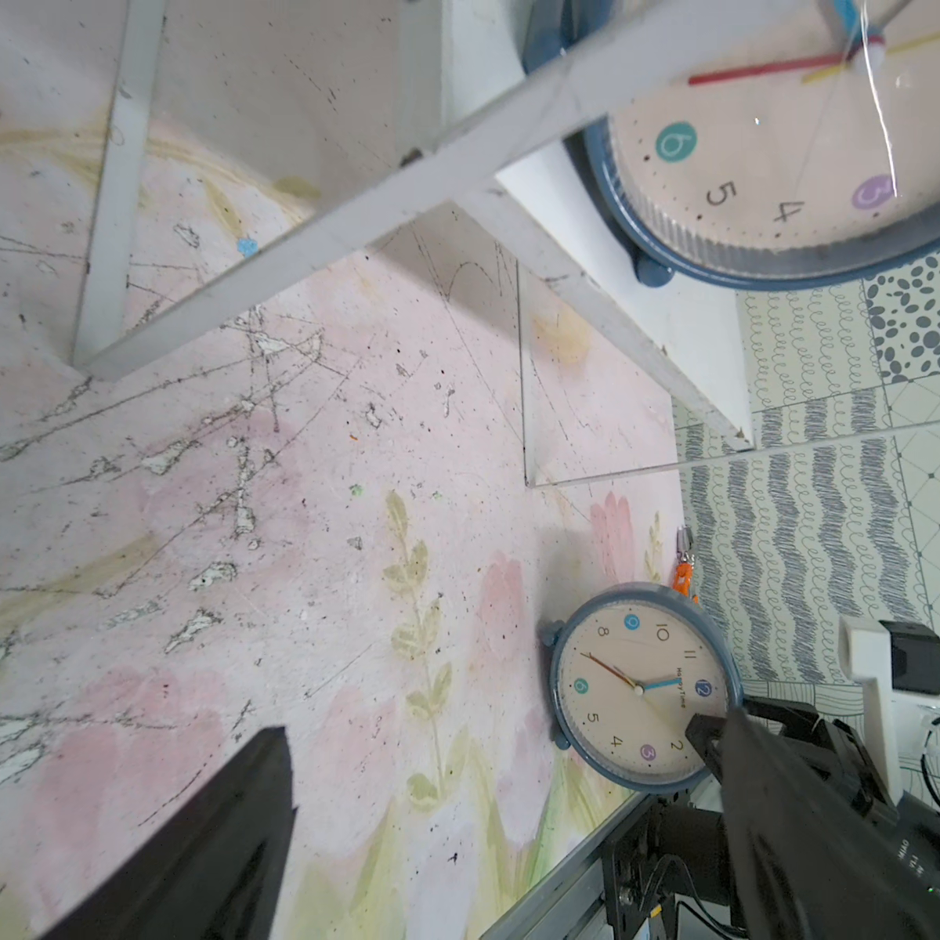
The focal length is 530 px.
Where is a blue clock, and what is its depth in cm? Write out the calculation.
Pixel: (643, 663)
Endpoints: (596, 769), (682, 596)
Size in the image = √((682 − 596)² + (769 − 596)²) = 193 px
True size ≈ 13.3 cm
Depth = focal length × true size ÷ size in the image = 530 × 13.3 ÷ 193 = 36.5 cm
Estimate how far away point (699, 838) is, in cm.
43.1
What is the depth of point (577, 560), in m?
0.456
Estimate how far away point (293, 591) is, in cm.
23.1
